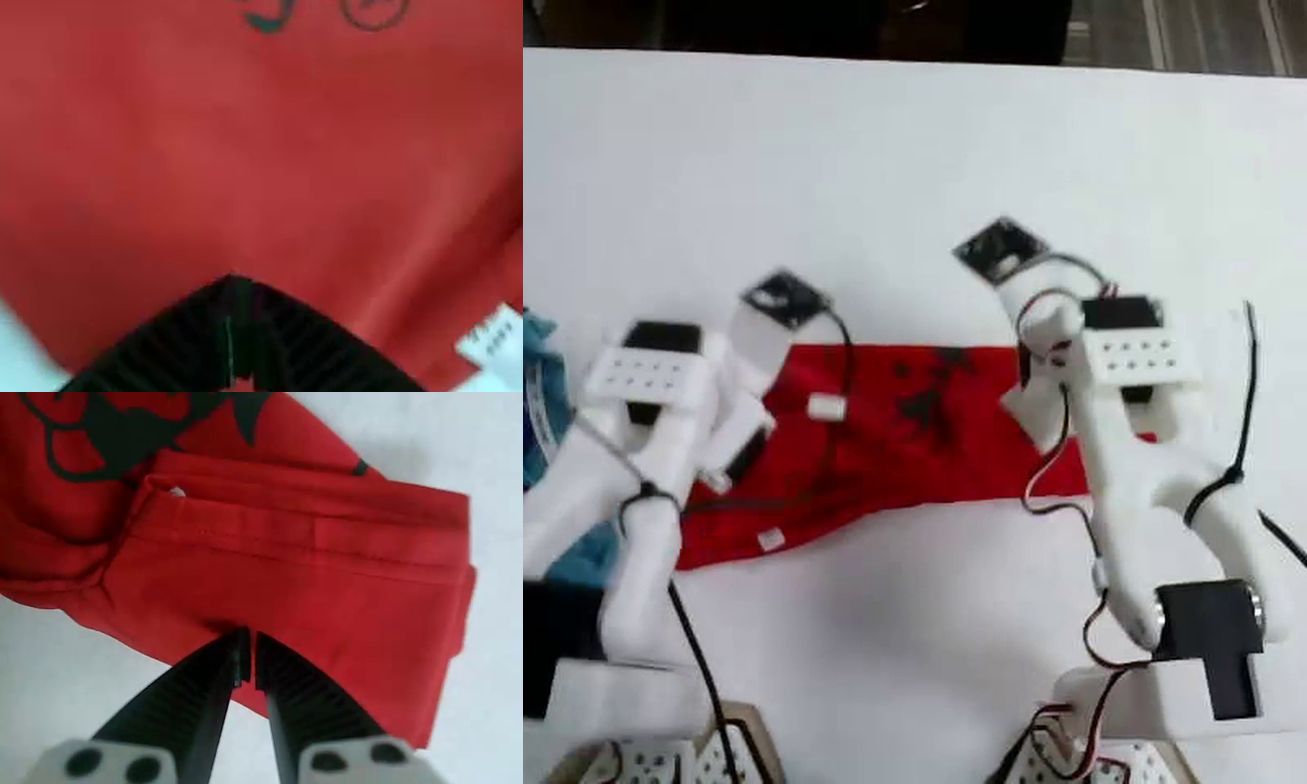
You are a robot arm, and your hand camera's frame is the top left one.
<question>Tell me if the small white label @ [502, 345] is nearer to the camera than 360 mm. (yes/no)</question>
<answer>Yes.</answer>
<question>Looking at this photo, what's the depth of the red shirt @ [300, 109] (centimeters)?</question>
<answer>13 cm or so.</answer>
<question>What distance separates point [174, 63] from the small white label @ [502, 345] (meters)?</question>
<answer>My estimate is 0.09 m.</answer>
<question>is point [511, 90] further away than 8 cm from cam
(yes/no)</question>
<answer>Yes.</answer>
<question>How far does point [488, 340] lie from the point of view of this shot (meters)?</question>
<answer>Estimated at 0.15 m.</answer>
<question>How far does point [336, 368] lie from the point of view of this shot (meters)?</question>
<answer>Maybe 0.10 m.</answer>
